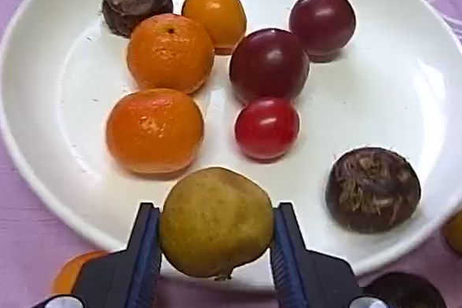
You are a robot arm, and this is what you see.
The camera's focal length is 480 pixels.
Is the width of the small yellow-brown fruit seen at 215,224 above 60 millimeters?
No

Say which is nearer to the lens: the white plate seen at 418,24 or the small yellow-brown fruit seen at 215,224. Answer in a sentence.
Between the white plate seen at 418,24 and the small yellow-brown fruit seen at 215,224, the one closer to the camera is the small yellow-brown fruit.

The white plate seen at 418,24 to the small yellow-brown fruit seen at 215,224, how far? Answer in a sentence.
In the real scene, the white plate seen at 418,24 and the small yellow-brown fruit seen at 215,224 are separated by 23.1 centimeters, point to point.

